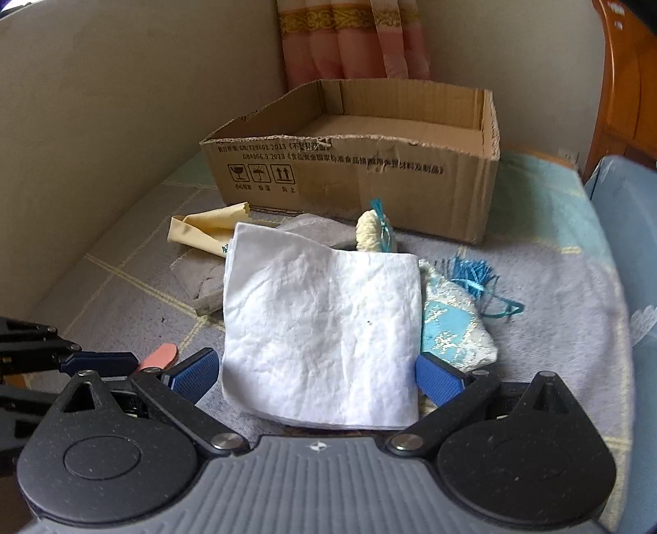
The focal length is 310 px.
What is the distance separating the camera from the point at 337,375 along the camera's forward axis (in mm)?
141

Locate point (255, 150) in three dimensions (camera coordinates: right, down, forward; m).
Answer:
(-0.053, -0.108, 0.231)

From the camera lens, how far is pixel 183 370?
9.9cm

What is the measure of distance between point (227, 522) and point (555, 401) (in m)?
0.090

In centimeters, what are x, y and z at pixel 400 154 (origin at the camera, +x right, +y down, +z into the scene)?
(5.3, -8.5, 18.5)

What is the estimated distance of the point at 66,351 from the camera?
0.142 m

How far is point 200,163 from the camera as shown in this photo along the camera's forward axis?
40.7 cm

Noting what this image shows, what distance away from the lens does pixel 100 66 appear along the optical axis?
0.249 meters

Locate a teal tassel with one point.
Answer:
[474,272]

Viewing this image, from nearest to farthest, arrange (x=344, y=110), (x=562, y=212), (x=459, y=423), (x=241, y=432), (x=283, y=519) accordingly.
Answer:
(x=283, y=519) → (x=459, y=423) → (x=241, y=432) → (x=562, y=212) → (x=344, y=110)

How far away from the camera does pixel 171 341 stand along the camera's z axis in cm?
19.9

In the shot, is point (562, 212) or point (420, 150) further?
point (562, 212)

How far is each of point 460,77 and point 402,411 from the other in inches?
41.66

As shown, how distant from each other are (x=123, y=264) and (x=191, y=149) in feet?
0.911

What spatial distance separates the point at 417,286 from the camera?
0.162m

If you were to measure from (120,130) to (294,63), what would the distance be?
1.522ft

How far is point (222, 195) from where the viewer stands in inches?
11.50

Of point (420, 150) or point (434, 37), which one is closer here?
point (420, 150)

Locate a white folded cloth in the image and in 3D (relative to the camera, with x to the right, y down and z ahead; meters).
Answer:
(324, 333), at (0.002, 0.025, 0.149)
